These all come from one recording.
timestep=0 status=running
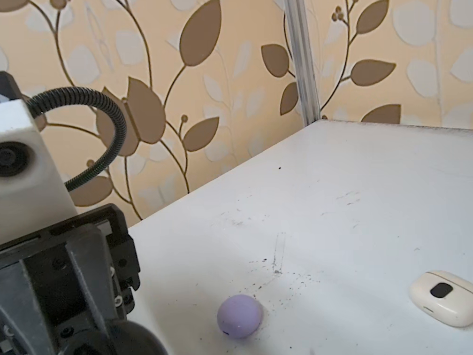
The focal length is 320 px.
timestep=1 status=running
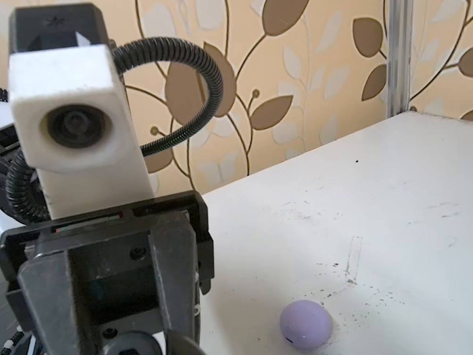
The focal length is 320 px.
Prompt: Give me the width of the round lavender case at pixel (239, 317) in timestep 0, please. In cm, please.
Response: roughly 4.7 cm

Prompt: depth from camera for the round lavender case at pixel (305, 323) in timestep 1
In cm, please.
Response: roughly 31.3 cm

